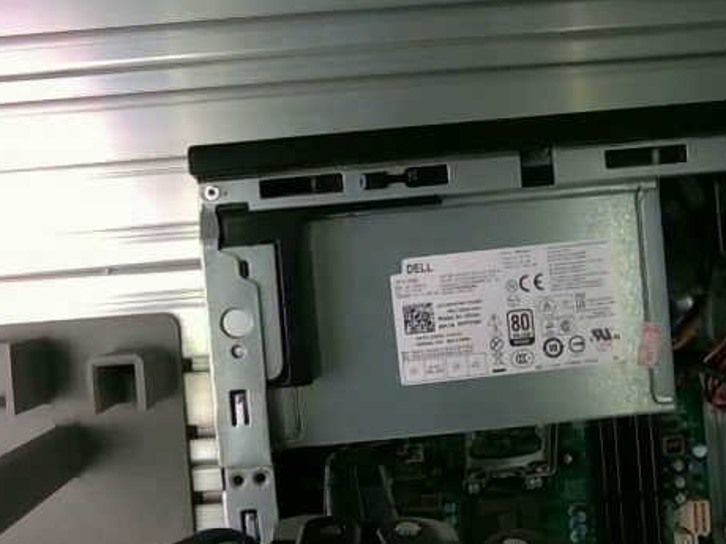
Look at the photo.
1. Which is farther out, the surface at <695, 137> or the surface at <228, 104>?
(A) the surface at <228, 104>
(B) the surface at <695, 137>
(A) the surface at <228, 104>
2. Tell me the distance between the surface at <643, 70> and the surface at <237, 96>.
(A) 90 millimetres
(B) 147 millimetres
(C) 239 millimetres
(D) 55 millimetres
(C) 239 millimetres
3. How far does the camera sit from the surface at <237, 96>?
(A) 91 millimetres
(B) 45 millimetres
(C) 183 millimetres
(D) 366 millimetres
(D) 366 millimetres
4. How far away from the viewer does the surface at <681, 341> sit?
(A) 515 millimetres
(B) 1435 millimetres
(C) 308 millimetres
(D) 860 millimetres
(C) 308 millimetres
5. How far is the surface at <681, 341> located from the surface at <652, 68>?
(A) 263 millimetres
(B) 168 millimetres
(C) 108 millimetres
(B) 168 millimetres
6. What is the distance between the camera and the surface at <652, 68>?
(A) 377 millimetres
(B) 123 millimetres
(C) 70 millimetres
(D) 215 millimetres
(A) 377 millimetres
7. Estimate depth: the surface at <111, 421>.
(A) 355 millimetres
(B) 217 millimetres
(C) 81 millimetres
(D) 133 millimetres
(A) 355 millimetres
